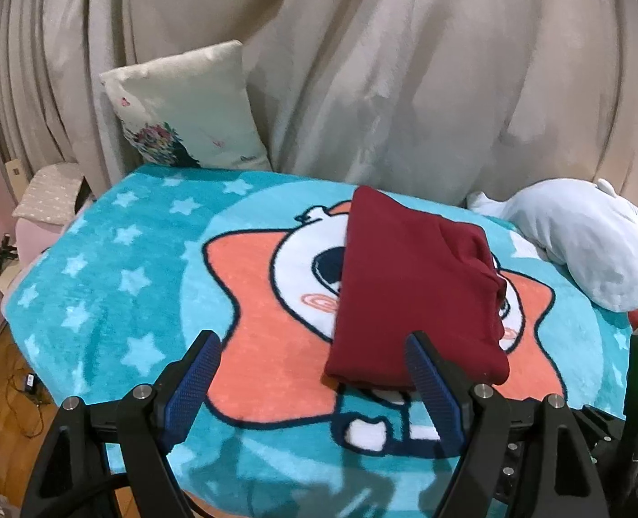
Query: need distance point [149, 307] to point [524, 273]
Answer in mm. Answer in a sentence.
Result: In the real scene, point [149, 307] and point [524, 273] are separated by 554 mm, point to point.
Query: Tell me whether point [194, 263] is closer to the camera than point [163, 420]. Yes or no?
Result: no
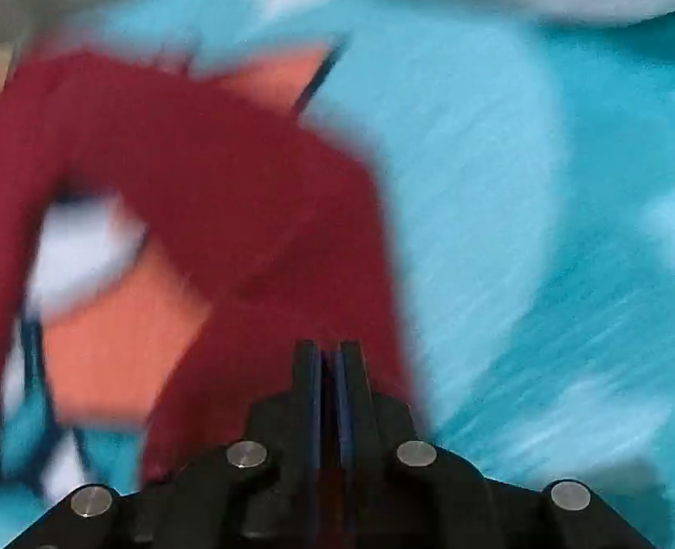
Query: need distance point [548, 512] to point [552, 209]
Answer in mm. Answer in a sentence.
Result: In the real scene, point [548, 512] and point [552, 209] are separated by 166 mm, point to point.
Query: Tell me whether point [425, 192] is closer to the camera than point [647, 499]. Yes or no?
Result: no
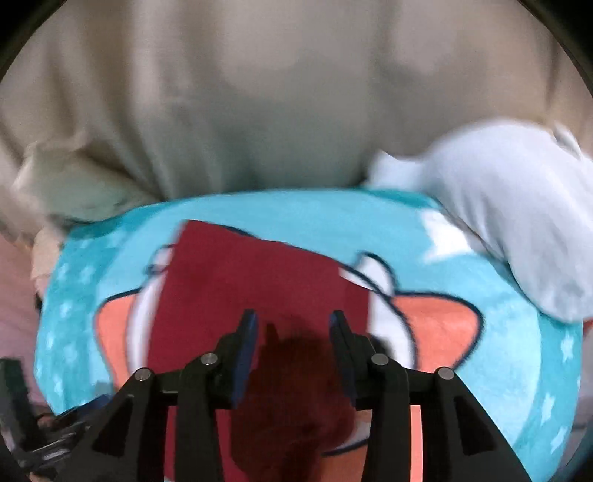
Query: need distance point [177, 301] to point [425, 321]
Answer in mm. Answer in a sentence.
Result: In the real scene, point [177, 301] and point [425, 321] are separated by 250 mm, point to point.
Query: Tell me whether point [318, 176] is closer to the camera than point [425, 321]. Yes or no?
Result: no
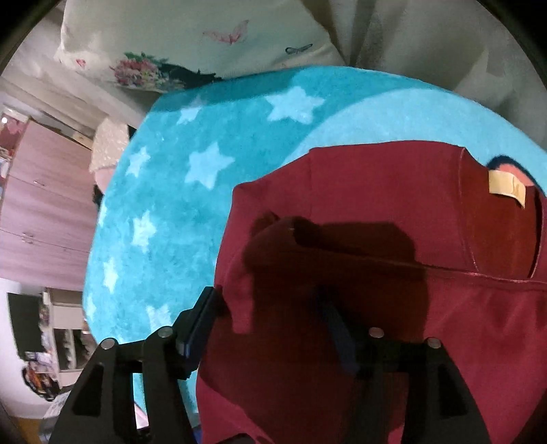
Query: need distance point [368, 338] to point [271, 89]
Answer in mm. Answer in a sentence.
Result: In the real scene, point [368, 338] and point [271, 89] are separated by 230 mm, point to point.
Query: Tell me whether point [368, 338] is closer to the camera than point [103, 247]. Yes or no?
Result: yes
